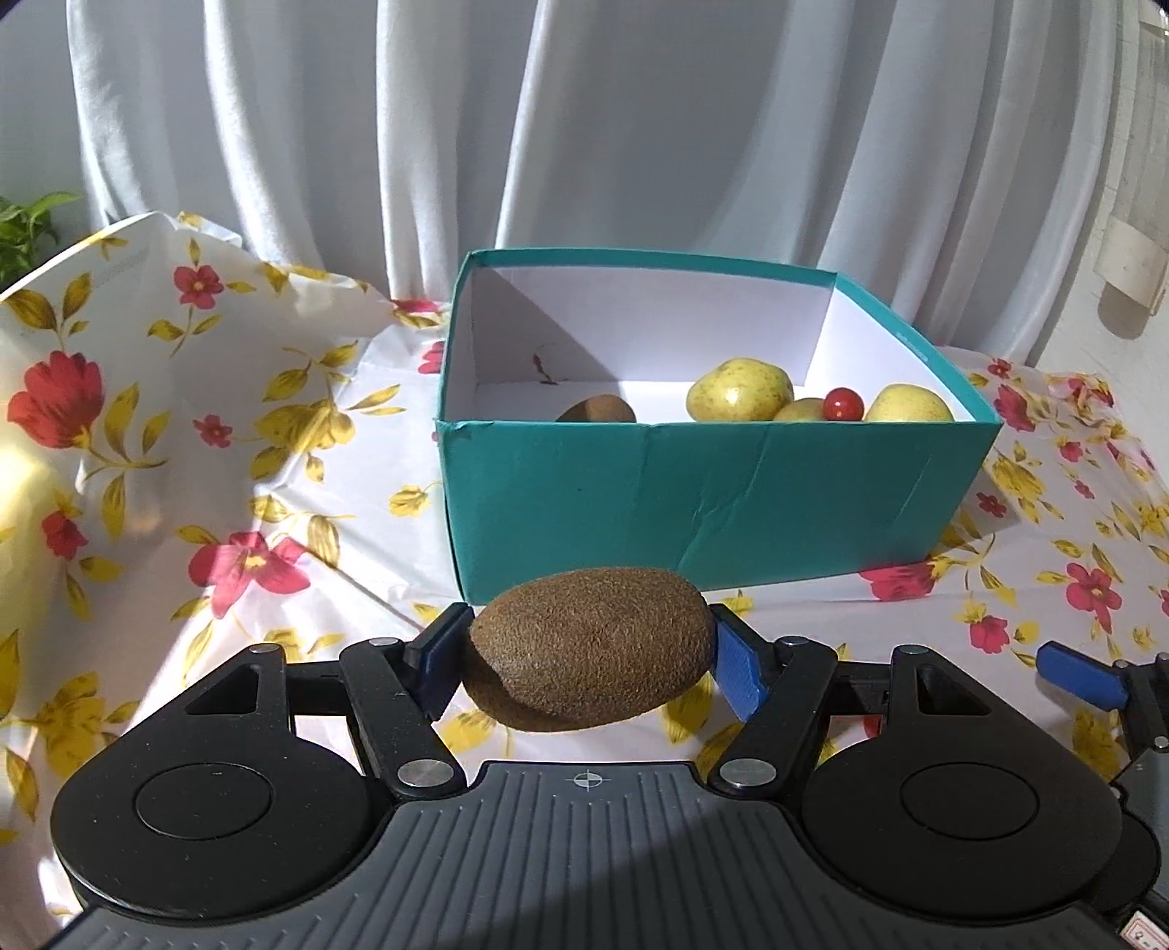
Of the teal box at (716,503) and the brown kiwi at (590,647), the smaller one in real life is the brown kiwi.
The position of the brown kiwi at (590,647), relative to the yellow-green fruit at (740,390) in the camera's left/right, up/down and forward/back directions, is 9.8 centimetres to the left, 9.5 centimetres down and 21.7 centimetres back.
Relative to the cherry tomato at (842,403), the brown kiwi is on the left in the image.
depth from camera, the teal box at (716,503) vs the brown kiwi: farther
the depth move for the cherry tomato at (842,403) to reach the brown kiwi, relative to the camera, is closer
